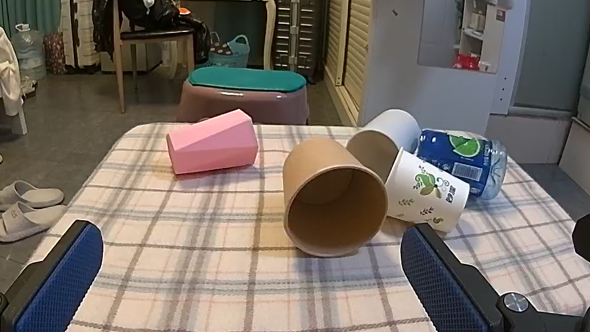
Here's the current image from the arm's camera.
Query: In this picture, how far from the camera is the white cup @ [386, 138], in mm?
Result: 378 millimeters
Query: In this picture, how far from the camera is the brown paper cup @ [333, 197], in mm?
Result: 361 millimeters
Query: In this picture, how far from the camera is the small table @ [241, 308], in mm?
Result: 245 millimeters
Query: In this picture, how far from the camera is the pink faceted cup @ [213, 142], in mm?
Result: 411 millimeters
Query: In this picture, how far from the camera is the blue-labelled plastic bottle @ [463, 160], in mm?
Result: 351 millimeters
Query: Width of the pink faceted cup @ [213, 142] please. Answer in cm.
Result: 6.1 centimeters
